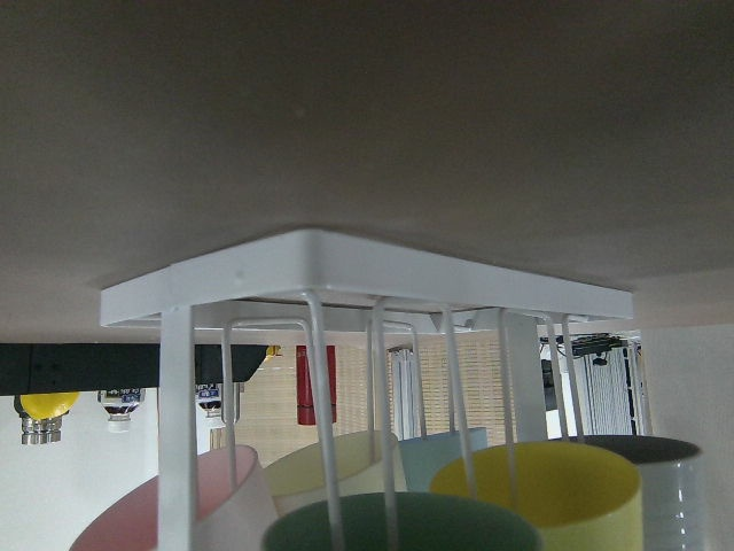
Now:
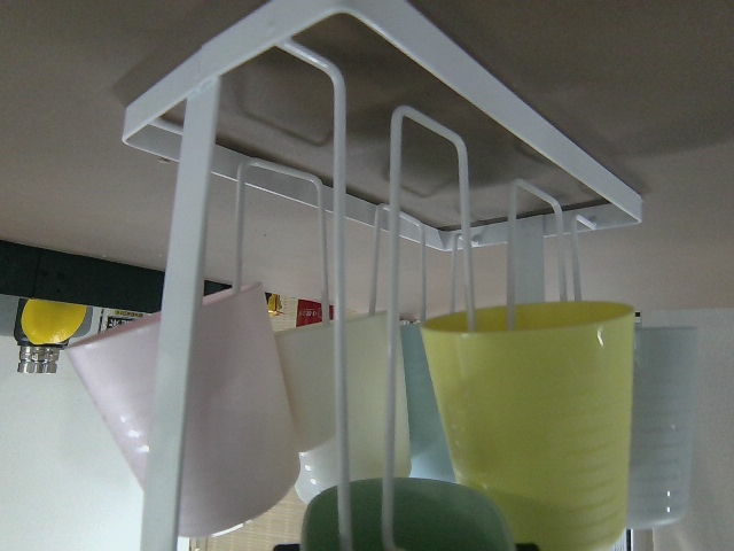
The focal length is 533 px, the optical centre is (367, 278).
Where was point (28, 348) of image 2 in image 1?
[30, 420]
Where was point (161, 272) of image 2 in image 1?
[155, 345]
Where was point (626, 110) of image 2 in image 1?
[611, 263]
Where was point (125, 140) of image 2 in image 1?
[105, 325]
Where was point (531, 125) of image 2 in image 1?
[516, 289]
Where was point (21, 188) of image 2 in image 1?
[4, 324]
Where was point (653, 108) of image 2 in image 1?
[638, 261]
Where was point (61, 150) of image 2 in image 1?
[40, 309]
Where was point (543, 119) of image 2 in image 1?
[527, 274]
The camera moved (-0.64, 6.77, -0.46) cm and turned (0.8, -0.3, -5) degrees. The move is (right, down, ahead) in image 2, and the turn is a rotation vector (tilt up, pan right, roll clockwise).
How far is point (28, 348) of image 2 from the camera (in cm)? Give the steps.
Match in image 1: (30, 420)
Lens distortion: small
Without the rotation = (30, 420) rotated by (-0.8, 0.3, 5) degrees = (21, 398)
Shift in y = 398 − 348 = 50 px
Pixels from centre = 398 − 278 = 120 px
Depth = (focal length × move down − pixels from centre × move ahead) / shift = (533 × 6.77 − 120 × (-0.46)) / 50 = (3608.41 − (-55.2)) / 50 = 3663.61 / 50 = 73.3 cm
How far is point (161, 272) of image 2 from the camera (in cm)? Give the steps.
Match in image 1: (155, 345)
Lens distortion: small
Without the rotation = (155, 345) rotated by (-0.8, 0.3, 5) degrees = (153, 334)
Shift in y = 334 − 272 = 62 px
Pixels from centre = 334 − 278 = 56 px
Depth = (focal length × move down − pixels from centre × move ahead) / shift = (533 × 6.77 − 56 × (-0.46)) / 62 = (3608.41 − (-25.76)) / 62 = 3634.17 / 62 = 58.6 cm
